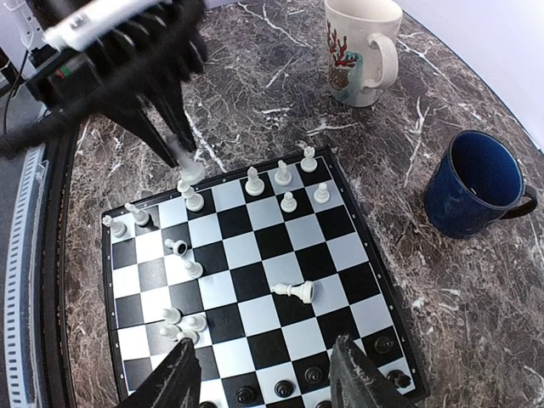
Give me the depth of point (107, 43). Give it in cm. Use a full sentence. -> Point (107, 43) is at a depth of 6.8 centimetres.
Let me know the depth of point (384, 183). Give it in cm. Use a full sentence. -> From the lens, point (384, 183) is about 31.3 centimetres away.
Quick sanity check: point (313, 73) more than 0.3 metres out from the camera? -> yep
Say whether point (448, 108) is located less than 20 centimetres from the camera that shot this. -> nope
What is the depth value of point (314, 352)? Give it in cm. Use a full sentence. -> Along the camera's viewing axis, point (314, 352) is 22.4 centimetres out.
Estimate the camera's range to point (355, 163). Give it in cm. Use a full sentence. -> The camera is separated from point (355, 163) by 32.9 centimetres.
